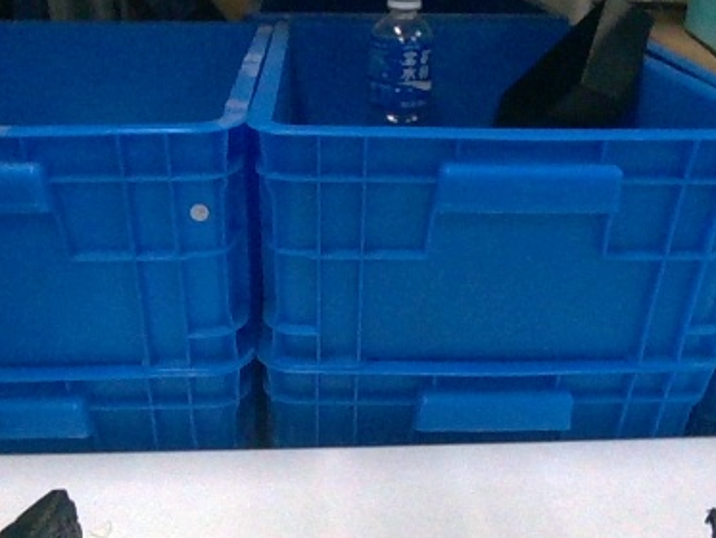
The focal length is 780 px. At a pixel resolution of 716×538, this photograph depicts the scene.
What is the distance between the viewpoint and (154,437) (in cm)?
50.9

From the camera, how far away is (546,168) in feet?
1.454

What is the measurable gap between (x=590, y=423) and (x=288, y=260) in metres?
0.240

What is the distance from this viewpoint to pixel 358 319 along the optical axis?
1.603 feet

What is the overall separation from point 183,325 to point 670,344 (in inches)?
12.45

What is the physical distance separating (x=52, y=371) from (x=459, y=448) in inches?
10.54

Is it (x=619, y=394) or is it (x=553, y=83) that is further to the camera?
(x=553, y=83)

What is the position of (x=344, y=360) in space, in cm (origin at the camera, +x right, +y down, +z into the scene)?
(-0.9, 6.0, 50.4)

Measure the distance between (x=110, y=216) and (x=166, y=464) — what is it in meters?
0.162

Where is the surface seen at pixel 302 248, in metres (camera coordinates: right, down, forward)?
(-0.034, -0.011, 0.469)

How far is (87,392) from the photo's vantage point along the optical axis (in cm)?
49.2

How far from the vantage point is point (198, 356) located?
0.489 meters

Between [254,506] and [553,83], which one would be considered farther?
[553,83]

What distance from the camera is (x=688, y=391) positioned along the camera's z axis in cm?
53.3

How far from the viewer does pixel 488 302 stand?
0.492 m

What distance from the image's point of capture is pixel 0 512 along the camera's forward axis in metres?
0.442

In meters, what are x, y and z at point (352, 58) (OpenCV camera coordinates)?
(-0.007, -0.213, 0.816)

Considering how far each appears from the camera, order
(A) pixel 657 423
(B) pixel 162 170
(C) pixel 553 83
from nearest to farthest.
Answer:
(B) pixel 162 170, (A) pixel 657 423, (C) pixel 553 83

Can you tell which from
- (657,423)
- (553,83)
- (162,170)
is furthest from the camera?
(553,83)

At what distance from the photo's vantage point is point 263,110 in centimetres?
47.0

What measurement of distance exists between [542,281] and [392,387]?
0.388ft

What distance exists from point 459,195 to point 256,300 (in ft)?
0.510

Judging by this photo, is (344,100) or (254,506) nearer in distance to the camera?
(254,506)
